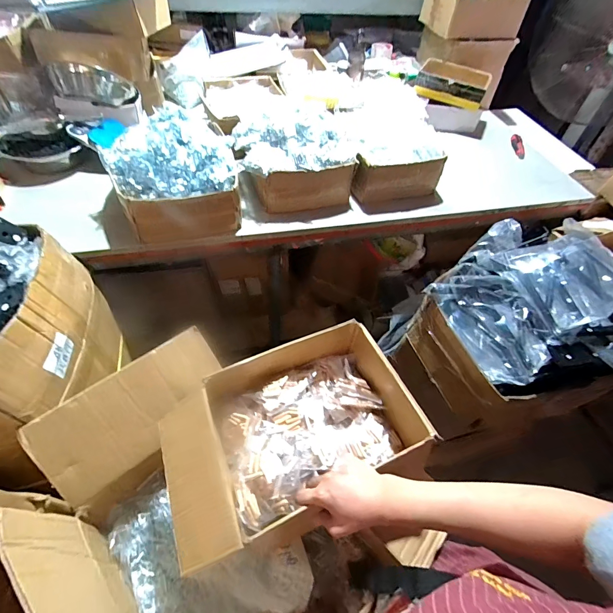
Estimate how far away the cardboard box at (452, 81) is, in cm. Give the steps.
Edges: (416, 75), (485, 94)
True size: about 26.6 cm
Size in the image = sqrt((485 - 416)^2 + (94 - 75)^2) = 72 px
Focal length: about 350 px
Depth = focal length * true size / size in the image = 350 * 26.6 / 72 = 129.3 cm
